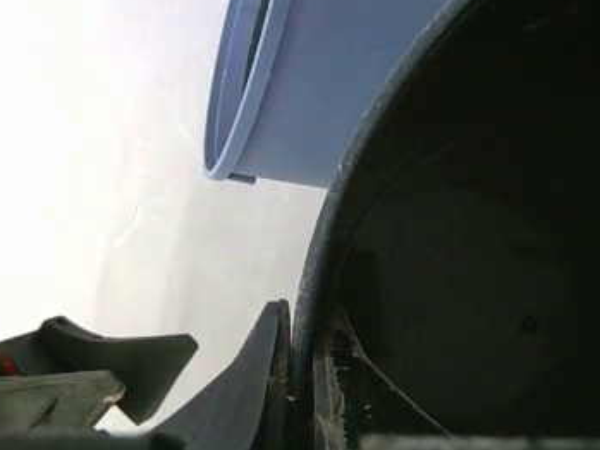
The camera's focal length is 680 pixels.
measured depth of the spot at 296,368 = 10.2 cm.
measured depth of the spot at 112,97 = 72.3 cm.
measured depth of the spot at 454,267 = 19.3 cm.
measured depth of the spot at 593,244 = 19.8 cm.
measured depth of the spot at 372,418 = 8.2 cm.
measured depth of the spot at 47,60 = 70.0 cm.
